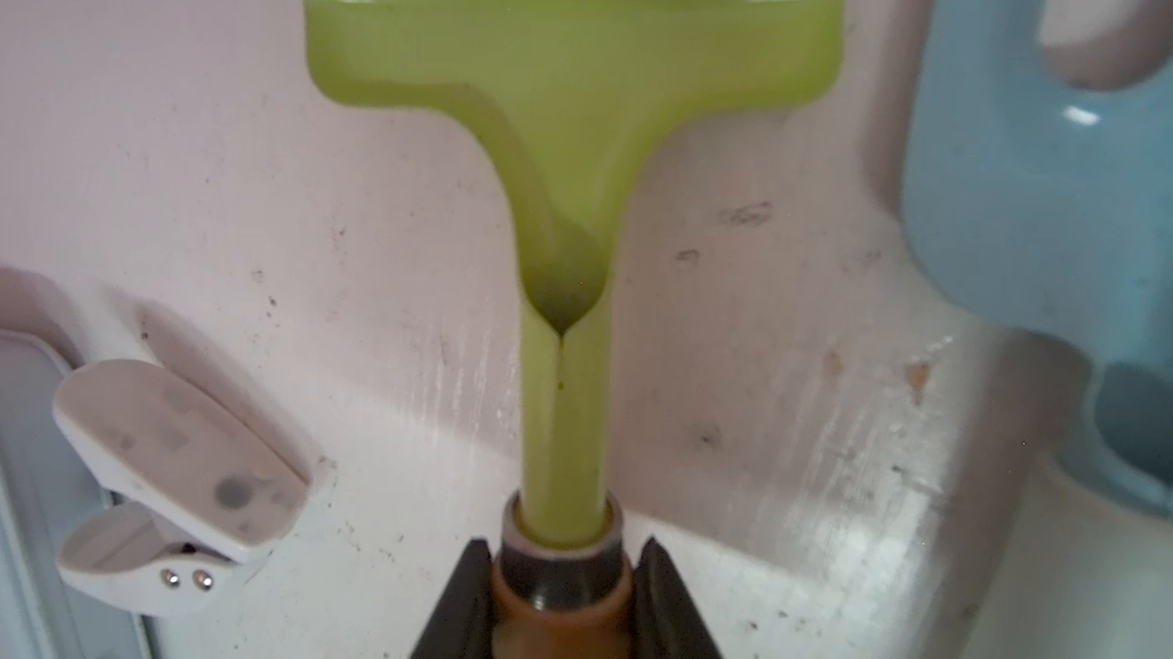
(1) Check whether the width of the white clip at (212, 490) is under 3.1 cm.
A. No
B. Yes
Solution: A.
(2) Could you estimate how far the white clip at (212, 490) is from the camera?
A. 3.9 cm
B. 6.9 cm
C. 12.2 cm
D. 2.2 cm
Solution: C.
